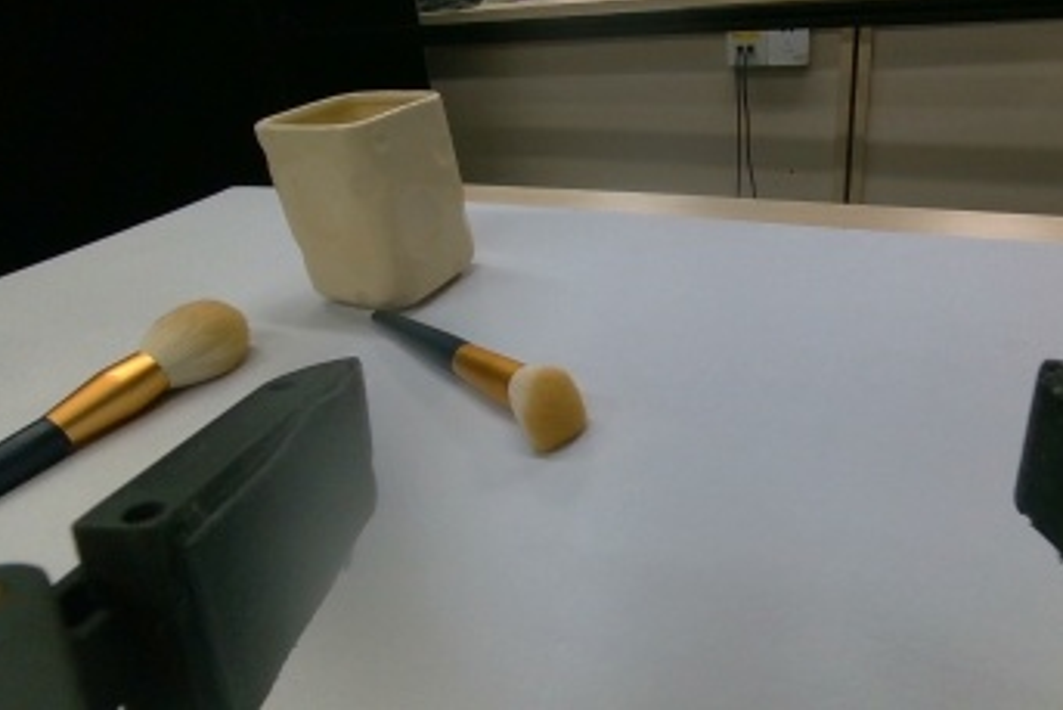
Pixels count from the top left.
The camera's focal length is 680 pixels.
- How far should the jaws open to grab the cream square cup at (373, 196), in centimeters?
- 10 centimeters
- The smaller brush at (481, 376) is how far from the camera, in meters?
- 0.30 meters
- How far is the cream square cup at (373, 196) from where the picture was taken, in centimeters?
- 35 centimeters
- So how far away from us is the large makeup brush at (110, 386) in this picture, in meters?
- 0.31 meters
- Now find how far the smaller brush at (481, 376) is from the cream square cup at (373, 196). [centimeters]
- 13 centimeters
